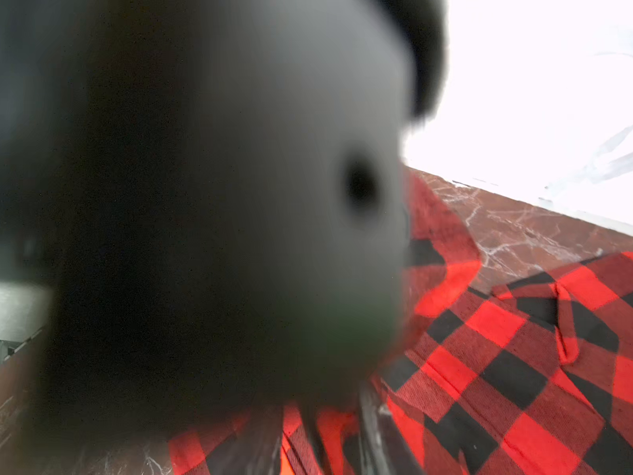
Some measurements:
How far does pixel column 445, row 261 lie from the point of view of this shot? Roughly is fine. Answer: 0.11 metres
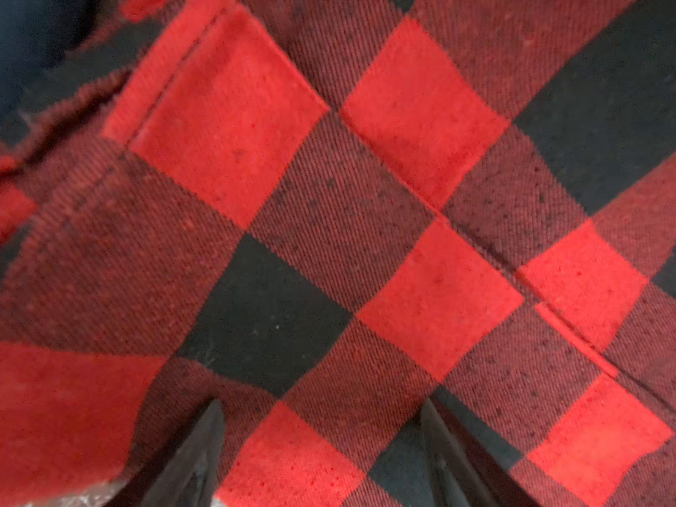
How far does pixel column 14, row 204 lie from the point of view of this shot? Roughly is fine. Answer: 0.06 metres
